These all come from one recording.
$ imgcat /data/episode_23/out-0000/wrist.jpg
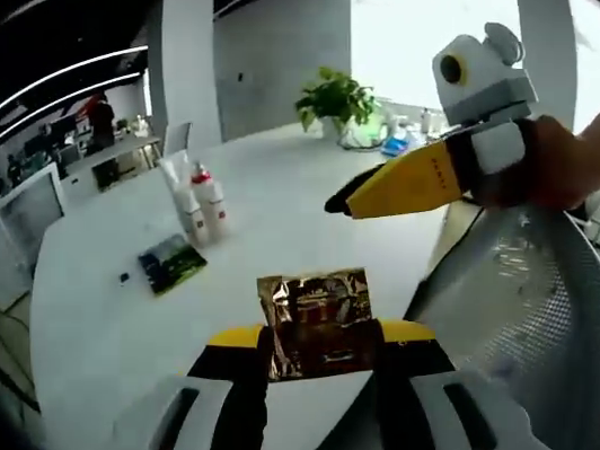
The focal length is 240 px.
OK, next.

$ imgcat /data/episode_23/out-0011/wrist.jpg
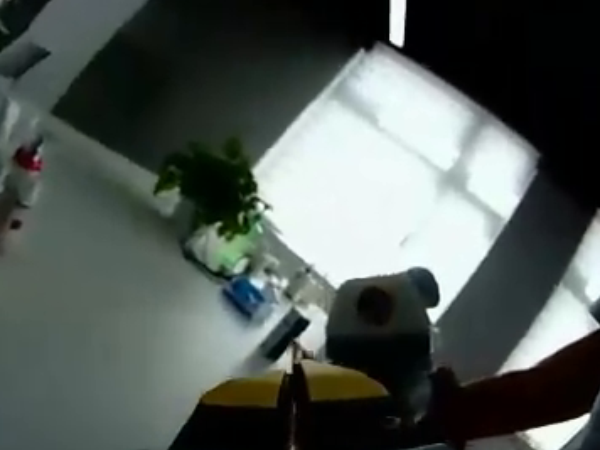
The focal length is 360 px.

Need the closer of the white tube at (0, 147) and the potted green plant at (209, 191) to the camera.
white tube
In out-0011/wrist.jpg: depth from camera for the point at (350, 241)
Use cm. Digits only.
257.7
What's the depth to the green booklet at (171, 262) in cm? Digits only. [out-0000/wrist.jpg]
40.8
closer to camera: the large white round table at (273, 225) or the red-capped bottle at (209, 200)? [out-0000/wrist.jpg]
red-capped bottle
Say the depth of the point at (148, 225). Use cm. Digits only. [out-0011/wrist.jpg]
99.6
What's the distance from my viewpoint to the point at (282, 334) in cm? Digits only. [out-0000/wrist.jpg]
11.9
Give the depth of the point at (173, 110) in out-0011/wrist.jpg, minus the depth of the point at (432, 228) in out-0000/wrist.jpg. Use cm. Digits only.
242.9
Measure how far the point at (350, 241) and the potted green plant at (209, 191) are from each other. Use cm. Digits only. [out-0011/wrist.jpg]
158.7
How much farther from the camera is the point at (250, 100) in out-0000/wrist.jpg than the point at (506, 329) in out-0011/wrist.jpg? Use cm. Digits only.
82.7
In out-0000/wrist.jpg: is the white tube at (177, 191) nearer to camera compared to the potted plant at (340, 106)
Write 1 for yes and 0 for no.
1
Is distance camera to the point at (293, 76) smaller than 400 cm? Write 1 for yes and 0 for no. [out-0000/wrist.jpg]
1
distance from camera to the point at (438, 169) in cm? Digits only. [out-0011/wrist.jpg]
255.0
